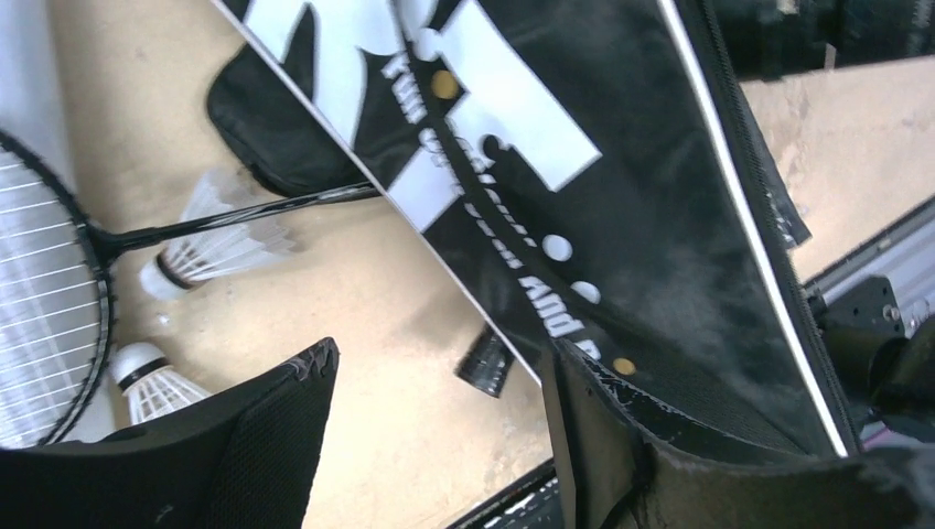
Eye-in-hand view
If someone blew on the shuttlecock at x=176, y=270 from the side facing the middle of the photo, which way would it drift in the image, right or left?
Left
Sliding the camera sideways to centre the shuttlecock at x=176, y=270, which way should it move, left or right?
Left
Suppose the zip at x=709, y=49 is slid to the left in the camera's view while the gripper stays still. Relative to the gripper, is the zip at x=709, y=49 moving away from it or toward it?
Toward it
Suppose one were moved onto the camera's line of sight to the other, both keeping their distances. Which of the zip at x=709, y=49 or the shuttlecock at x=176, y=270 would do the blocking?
The zip
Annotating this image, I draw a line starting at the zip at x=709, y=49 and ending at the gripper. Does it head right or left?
Left
